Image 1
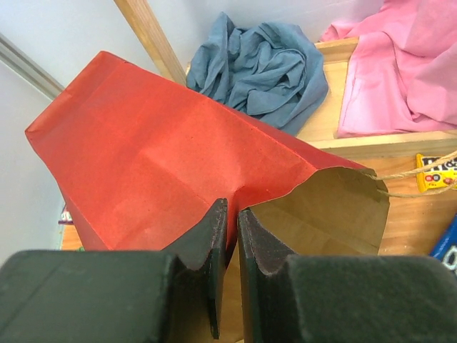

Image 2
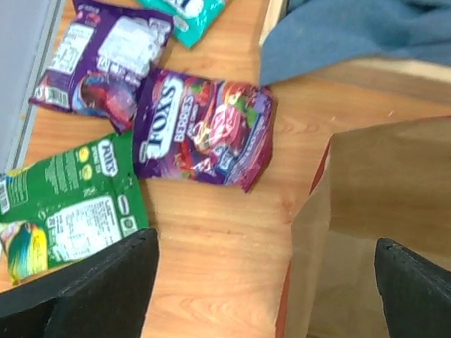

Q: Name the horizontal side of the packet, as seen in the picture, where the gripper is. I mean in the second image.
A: right
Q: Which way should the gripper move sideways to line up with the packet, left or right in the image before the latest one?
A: right
